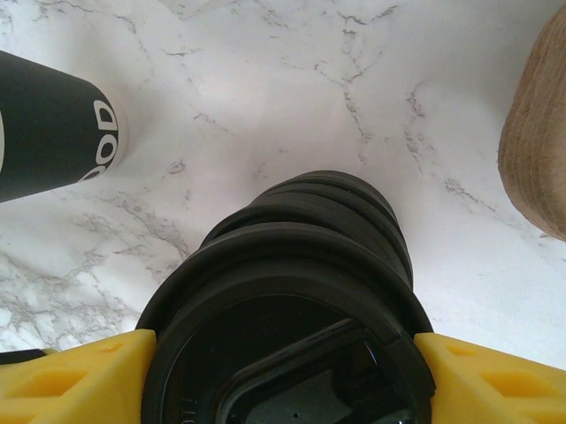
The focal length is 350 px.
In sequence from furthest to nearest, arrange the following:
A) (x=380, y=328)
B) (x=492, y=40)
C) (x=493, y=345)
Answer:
1. (x=493, y=345)
2. (x=492, y=40)
3. (x=380, y=328)

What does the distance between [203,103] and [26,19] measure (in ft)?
0.47

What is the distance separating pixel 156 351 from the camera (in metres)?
0.08

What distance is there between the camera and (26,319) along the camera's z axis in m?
0.29

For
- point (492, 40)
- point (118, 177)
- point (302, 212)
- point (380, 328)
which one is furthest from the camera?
point (118, 177)

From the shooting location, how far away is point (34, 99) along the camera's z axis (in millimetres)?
163

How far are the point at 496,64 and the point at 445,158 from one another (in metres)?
0.05

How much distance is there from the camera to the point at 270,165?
0.707 ft

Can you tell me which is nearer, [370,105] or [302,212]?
[302,212]

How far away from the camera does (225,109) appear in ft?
0.71

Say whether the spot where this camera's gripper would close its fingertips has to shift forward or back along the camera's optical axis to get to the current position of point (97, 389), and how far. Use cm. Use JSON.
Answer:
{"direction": "back", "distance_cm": 2.9}

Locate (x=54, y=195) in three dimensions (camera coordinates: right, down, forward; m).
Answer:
(-0.173, -0.015, 0.261)

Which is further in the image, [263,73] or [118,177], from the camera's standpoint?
[118,177]

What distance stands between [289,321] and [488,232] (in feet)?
0.52

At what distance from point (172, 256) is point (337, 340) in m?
0.19

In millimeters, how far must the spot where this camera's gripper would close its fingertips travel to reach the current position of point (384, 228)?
77

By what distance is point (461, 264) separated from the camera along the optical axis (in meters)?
0.20

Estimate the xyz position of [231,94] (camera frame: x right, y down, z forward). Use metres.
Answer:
(-0.032, -0.074, 0.213)

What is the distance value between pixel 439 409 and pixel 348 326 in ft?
0.09

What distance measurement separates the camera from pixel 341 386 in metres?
0.08

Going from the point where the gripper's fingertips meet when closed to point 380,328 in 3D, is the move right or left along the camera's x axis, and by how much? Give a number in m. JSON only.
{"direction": "right", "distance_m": 0.022}

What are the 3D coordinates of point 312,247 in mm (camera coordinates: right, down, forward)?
(8, 9, 94)

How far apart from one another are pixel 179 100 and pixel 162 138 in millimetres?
28

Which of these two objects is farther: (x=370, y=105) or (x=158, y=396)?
(x=370, y=105)

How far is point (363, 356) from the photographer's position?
3.23 inches

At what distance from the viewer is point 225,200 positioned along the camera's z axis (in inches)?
8.96

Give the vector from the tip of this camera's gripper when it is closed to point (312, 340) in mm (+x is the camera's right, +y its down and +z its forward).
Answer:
(7, -6, -10)
